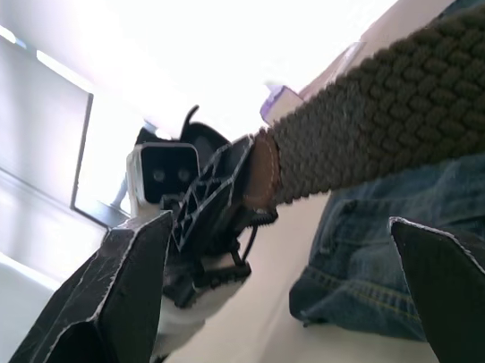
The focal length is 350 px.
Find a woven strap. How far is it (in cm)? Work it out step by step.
Pixel: (455, 90)
Edge pixels: (395, 43), (427, 163)
Span in the image = sqrt((427 - 395)^2 + (163 - 43)^2) = 124 px
Actual span ≈ 2.9 cm
Depth = focal length * actual span / span in the image = 350 * 2.9 / 124 = 8.2 cm
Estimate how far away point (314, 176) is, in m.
0.12
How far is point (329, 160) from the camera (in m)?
0.11
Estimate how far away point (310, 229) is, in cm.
39.6
